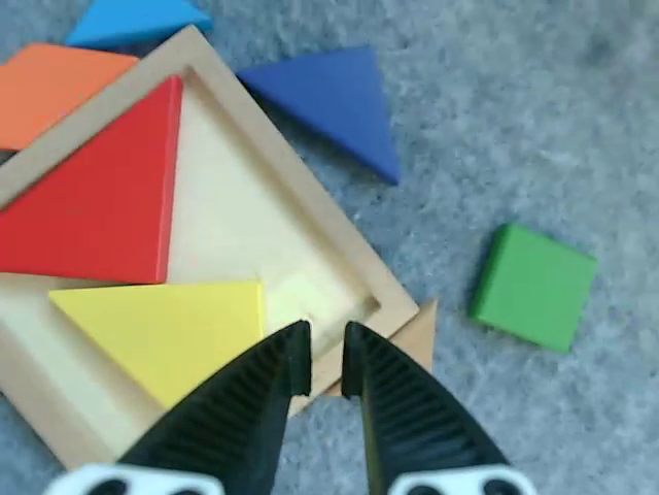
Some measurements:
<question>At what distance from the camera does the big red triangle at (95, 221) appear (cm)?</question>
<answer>14.8 cm</answer>
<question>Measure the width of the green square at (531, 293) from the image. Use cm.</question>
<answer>3.6 cm</answer>
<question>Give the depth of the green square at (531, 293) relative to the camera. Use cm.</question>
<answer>15.9 cm</answer>
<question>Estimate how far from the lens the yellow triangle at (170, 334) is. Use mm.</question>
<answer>149 mm</answer>
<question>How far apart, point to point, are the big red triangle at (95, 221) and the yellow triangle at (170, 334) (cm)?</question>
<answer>4.3 cm</answer>
